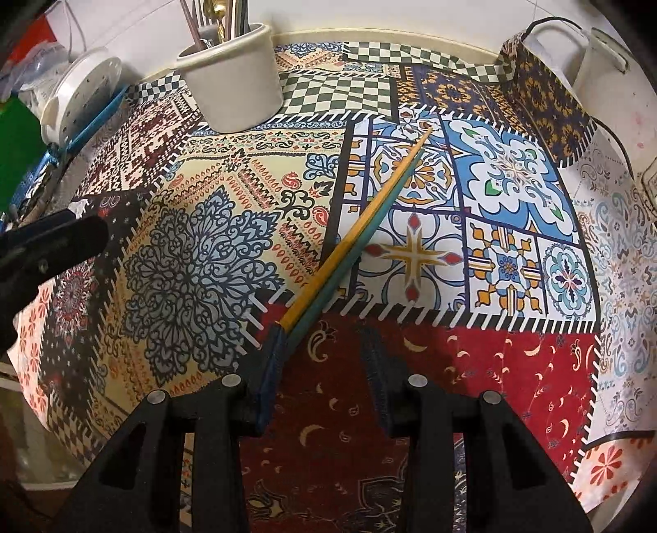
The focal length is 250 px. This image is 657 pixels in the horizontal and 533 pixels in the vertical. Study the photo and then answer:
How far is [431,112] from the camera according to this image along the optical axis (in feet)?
0.64

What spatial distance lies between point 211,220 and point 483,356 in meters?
0.19

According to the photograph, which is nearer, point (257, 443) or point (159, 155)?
point (257, 443)

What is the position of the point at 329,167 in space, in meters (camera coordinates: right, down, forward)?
(0.006, -0.075, 0.174)

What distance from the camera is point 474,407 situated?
0.207ft

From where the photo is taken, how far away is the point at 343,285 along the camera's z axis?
14.0 cm

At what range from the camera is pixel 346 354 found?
0.13 m

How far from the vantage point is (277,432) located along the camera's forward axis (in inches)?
4.45

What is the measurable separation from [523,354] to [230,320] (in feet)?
0.58

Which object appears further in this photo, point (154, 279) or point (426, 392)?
point (154, 279)

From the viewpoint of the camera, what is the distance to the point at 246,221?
0.16 meters

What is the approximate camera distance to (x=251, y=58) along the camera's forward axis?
5.64 inches

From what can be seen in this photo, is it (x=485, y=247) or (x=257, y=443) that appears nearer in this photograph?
(x=257, y=443)

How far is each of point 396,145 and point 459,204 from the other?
0.07 metres

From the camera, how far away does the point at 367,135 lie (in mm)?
181

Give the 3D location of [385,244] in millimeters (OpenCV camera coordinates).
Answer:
(38, -16, 146)

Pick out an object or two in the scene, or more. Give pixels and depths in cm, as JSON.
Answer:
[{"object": "green chopstick", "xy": [368, 232], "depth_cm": 15.0}]

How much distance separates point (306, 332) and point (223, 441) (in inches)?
3.27
